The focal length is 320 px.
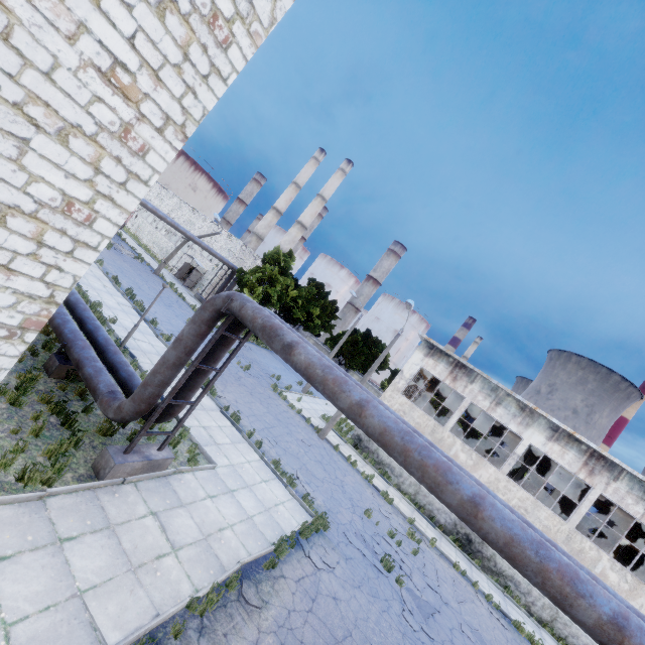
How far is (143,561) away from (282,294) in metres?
28.9

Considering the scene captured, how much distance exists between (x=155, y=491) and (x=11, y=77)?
8.43 meters

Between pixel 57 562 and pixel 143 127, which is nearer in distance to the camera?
pixel 143 127

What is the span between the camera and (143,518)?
728 centimetres

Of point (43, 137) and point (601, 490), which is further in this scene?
point (601, 490)

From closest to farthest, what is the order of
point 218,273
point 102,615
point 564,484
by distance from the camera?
1. point 102,615
2. point 564,484
3. point 218,273

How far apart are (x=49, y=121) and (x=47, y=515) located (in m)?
6.63

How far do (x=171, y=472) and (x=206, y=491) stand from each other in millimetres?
1177

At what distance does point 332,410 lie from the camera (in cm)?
3098

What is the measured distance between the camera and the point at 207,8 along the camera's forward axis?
171 inches

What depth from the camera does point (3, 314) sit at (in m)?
4.59

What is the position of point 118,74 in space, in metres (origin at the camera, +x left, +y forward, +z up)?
(2.58, 4.07, 3.14)

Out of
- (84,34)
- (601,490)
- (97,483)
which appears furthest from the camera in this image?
(601,490)

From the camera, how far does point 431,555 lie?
644 inches

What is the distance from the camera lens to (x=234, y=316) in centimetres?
784

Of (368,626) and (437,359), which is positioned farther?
(437,359)

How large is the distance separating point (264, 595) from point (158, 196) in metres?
48.6

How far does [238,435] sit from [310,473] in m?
4.02

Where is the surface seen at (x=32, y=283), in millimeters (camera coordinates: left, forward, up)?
(4162, 4633, 557)

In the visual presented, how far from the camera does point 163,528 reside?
24.1 ft

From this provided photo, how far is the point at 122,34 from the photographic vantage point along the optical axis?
12.8ft

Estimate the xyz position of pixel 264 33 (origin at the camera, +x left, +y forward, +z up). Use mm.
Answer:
(906, 5043, 4515)

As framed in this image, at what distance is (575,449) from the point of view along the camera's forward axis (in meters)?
19.6
